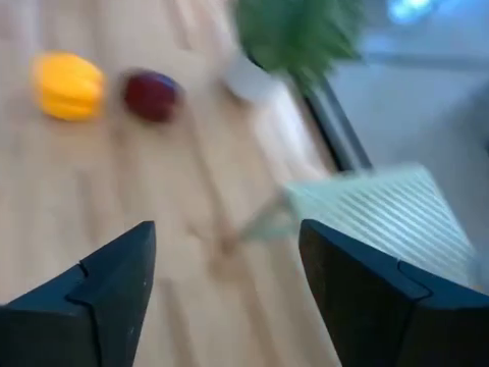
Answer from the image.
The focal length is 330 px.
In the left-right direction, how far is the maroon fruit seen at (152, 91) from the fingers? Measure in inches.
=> left: 3.2 in
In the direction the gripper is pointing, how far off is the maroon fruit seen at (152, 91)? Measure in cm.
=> approx. 35.5 cm
